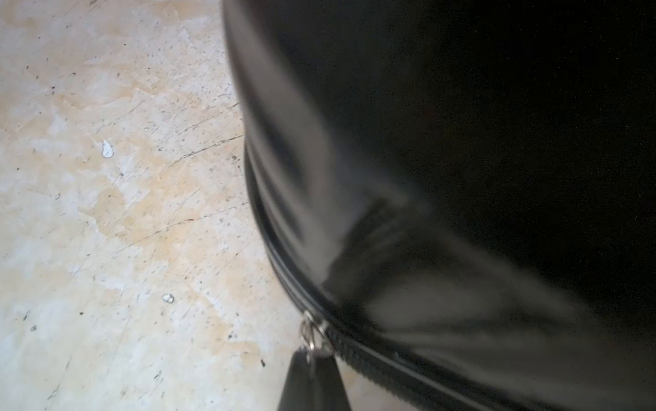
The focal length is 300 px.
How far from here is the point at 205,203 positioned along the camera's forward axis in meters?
0.23

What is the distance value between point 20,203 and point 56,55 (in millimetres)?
140

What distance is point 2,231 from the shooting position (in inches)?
8.11

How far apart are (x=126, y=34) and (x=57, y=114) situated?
9.8 centimetres

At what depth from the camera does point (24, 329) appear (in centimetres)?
18.6

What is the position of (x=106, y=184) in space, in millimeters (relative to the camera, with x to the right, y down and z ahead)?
(-175, -15, 226)

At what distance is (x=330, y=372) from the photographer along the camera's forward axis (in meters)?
0.09

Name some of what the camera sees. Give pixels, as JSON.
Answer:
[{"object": "suitcase", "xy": [530, 77]}]

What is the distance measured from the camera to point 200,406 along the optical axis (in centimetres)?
18.3

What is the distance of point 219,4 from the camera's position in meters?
0.31

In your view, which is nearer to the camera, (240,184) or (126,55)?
(240,184)

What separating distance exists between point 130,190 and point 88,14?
0.20 meters

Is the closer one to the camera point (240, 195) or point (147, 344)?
point (147, 344)

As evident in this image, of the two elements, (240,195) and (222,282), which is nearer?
(222,282)

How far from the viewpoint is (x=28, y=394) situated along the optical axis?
0.17 meters

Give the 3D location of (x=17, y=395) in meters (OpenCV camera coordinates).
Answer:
(-0.194, 0.110, 0.174)

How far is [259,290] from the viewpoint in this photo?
0.21m

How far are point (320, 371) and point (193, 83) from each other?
0.26 metres
